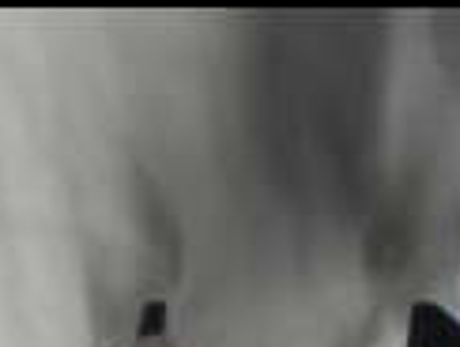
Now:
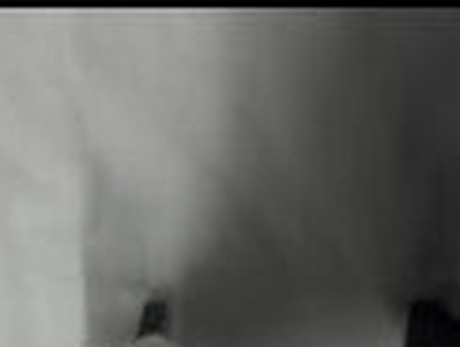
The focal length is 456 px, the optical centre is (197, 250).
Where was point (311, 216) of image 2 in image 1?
[347, 249]
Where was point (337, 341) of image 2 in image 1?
[376, 339]
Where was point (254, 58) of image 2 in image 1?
[294, 139]
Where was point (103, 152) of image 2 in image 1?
[181, 220]
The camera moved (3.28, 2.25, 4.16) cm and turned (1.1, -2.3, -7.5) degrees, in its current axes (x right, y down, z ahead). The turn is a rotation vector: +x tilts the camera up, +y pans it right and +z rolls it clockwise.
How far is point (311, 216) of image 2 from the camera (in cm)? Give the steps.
In image 1: (347, 249)
Lens distortion: small
Without the rotation = (347, 249) rotated by (-1.1, 2.3, 7.5) degrees = (366, 279)
Disparity in y = 279 - 216 = 63 px
Pixels from centre = 279 - 250 = 29 px
Depth = (focal length * move down - pixels from centre * move ahead) / disparity = (456 * 2.25 - 29 * 4.16) / 63 = (1026 - 120.64) / 63 = 905.36 / 63 = 14.4 cm
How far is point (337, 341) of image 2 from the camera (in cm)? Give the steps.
In image 1: (376, 339)
Lens distortion: small
Without the rotation = (376, 339) rotated by (-1.1, 2.3, 7.5) degrees = (384, 374)
Disparity in x = 384 - 337 = 47 px
Pixels from centre = 384 - 197 = 187 px
Depth = (focal length * move right - pixels from centre * move ahead) / disparity = (456 * 3.28 - 187 * 4.16) / 47 = (1495.68 - 777.92) / 47 = 717.76 / 47 = 15.3 cm
